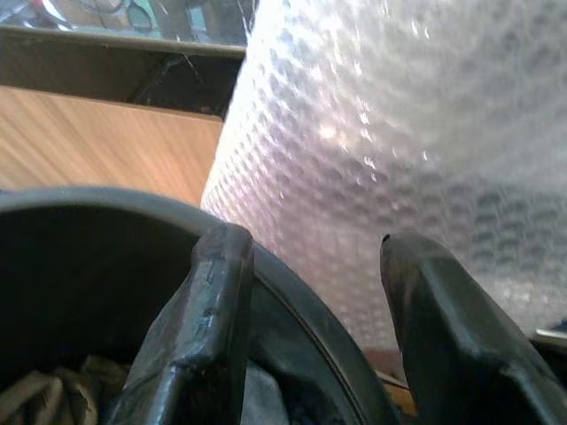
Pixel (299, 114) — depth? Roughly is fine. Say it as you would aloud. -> five inches
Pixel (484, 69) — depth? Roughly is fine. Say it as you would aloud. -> four inches
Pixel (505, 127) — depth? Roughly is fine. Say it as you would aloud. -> four inches
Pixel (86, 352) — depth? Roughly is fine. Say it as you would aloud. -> eleven inches
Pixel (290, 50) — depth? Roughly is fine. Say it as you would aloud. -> five inches
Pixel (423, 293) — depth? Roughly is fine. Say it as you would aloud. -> three inches
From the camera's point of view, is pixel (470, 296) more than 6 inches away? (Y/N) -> N
